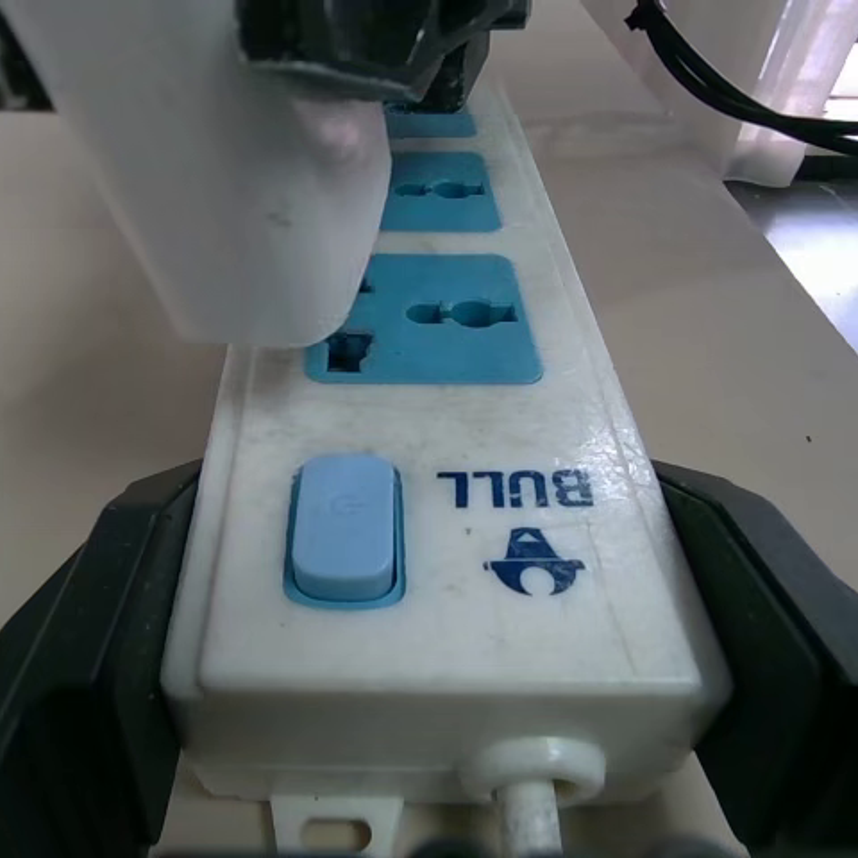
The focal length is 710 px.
Q1. Which way should the wrist shift in the image, right or left, to go from hovering above the power strip to hovering above the blue switch? Format: JSON
A1. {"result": "left"}

Q2. For someone opposite the camera, to bring the power strip closer to the blue switch, should I say move it to your right or left? Format: JSON
A2. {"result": "right"}

